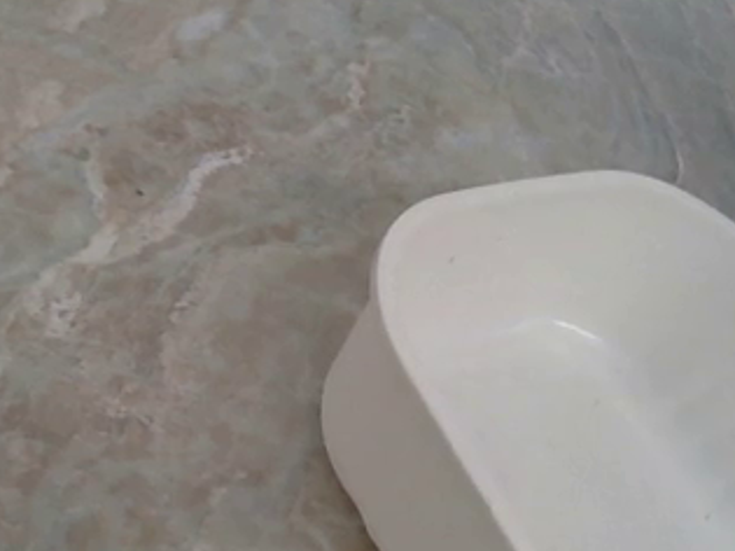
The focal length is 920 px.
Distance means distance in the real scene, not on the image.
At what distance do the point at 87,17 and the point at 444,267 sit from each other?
0.177 m

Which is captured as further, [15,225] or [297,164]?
[297,164]

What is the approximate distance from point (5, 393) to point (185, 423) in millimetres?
52

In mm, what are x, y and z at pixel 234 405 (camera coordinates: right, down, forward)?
(-40, 39, 270)

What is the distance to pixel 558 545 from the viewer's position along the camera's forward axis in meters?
0.288

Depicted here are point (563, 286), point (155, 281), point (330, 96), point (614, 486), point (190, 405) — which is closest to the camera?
point (190, 405)

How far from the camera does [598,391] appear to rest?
34.3 centimetres

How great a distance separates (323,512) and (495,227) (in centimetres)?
10.2

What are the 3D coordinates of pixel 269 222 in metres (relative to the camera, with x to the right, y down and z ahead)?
(-0.035, -0.018, 0.326)

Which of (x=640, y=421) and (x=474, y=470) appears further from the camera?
(x=640, y=421)

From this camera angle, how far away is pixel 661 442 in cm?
33.7

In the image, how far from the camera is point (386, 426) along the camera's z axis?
0.231 meters

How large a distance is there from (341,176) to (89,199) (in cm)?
10.4

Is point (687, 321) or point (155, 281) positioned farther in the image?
point (687, 321)

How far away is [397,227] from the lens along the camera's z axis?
0.250 metres

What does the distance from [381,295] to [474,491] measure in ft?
0.175

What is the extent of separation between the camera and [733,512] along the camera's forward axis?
0.325 m

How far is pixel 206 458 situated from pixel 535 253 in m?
0.132

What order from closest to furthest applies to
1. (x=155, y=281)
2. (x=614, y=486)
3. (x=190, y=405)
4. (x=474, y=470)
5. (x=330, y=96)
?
(x=474, y=470) < (x=190, y=405) < (x=155, y=281) < (x=614, y=486) < (x=330, y=96)

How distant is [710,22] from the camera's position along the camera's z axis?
0.611m

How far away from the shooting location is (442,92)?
429 mm

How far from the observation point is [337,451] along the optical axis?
10.20 inches

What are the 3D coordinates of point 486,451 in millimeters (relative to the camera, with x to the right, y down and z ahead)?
(37, 57, 298)
